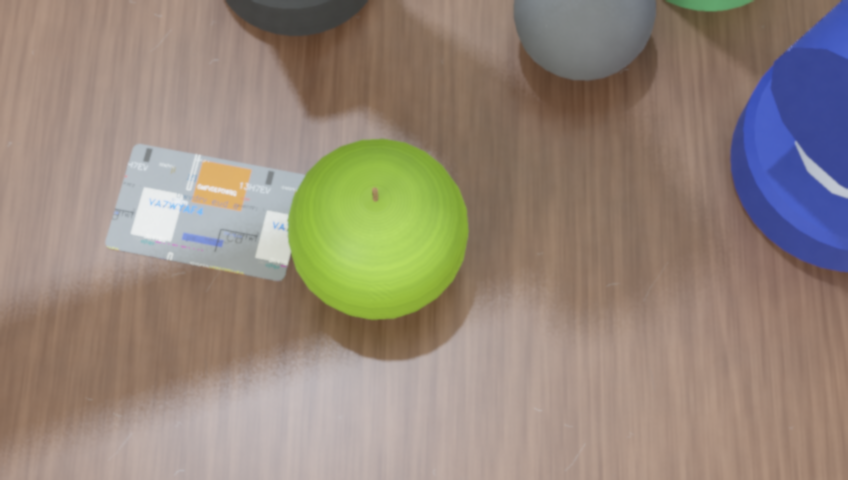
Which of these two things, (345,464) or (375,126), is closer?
(345,464)

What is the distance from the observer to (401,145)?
0.565 metres

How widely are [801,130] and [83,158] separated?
1.084ft

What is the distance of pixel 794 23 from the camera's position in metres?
0.654

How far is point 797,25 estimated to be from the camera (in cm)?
65.3

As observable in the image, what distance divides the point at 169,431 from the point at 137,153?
13.6 centimetres

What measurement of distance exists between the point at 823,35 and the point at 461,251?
0.172 meters

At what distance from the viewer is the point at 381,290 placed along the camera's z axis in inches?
21.57

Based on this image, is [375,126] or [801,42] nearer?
[801,42]

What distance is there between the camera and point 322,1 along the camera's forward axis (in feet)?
2.036

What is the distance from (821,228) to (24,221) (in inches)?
14.40

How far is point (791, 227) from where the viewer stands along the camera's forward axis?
588 millimetres

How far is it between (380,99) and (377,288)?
12.8cm

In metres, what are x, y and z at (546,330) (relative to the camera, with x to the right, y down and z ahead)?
(0.056, 0.041, 0.600)

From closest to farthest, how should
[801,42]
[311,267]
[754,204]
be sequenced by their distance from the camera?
[801,42] → [311,267] → [754,204]

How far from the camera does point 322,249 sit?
0.546 metres

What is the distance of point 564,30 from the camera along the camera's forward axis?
591mm

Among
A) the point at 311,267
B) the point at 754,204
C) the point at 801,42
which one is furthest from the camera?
the point at 754,204

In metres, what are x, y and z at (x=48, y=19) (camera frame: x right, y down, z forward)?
(-0.187, -0.110, 0.652)

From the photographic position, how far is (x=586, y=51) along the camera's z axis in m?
0.594

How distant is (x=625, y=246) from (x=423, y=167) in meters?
0.116

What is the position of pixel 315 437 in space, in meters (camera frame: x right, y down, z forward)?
(-0.048, 0.088, 0.583)

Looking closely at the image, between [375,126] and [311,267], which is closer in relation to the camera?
[311,267]
